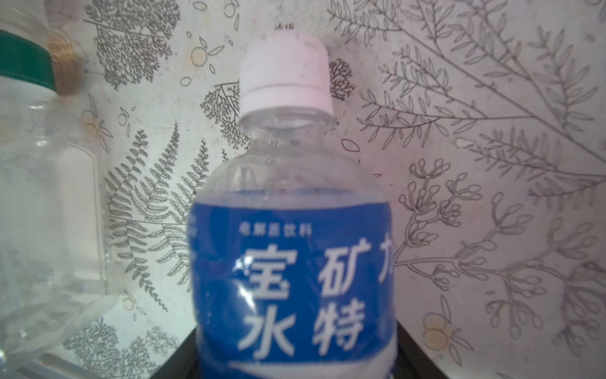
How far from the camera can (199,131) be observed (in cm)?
11.3

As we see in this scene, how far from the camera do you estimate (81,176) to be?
130 mm

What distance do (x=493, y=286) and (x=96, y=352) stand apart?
0.770 ft

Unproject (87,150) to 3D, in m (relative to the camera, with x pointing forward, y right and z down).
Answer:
(0.127, -0.127, -0.019)

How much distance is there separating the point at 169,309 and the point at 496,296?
0.170m

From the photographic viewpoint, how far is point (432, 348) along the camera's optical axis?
0.101 metres

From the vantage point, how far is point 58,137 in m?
0.130

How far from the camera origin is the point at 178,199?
4.69 inches

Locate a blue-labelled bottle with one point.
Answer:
[292,262]

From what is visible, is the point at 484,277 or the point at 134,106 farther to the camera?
the point at 134,106

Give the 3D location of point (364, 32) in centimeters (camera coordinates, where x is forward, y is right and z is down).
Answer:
(9.4, 2.9, -6.3)

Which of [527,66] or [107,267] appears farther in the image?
[107,267]

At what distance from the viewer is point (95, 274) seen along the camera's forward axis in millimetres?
134

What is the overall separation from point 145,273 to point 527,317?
196 mm

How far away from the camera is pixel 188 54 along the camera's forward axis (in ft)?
0.362

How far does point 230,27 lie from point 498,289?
0.554 feet

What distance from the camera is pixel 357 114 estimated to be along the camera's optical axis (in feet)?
0.321
